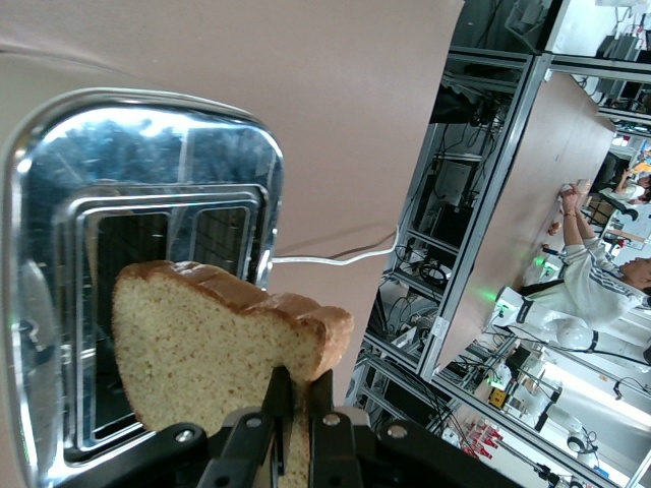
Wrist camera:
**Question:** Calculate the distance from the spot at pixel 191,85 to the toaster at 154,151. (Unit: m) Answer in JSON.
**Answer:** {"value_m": 0.224}

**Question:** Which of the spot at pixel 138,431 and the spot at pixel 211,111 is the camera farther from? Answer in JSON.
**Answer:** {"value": "spot at pixel 138,431"}

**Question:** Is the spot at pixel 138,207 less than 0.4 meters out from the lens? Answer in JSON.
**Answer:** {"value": true}

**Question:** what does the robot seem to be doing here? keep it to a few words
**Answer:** putting bread in a toaster

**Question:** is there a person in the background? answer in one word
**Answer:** yes

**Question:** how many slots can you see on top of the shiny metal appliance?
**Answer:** there are two slots.

